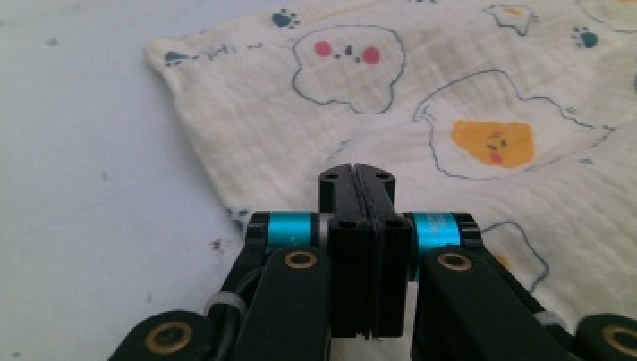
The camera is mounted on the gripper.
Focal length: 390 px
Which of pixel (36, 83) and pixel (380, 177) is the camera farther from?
Pixel (36, 83) is more distant.

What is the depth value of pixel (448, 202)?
5.1in.

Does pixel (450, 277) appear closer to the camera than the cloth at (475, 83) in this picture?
Yes.

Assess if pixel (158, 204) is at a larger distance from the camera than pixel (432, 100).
No.

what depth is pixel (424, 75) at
7.5in from the camera.

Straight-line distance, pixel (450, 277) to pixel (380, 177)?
Straight line: 1.6in.

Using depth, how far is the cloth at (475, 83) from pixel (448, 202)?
It comes to 3.4in.

